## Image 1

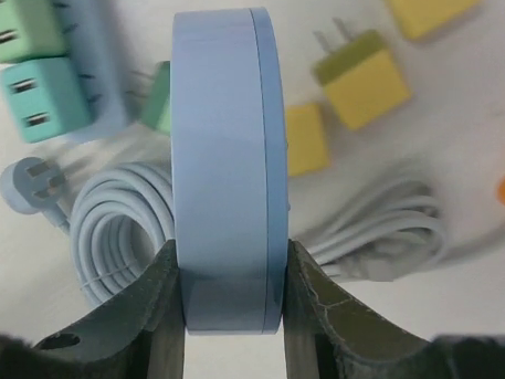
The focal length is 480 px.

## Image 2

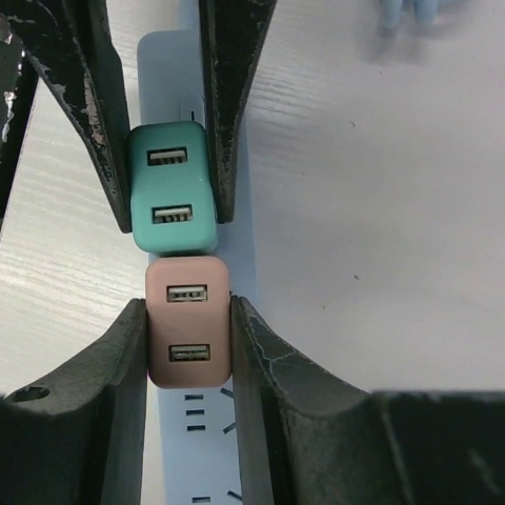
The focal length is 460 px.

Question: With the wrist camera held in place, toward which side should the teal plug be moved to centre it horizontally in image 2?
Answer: right

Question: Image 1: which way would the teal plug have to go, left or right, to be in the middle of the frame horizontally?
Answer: right

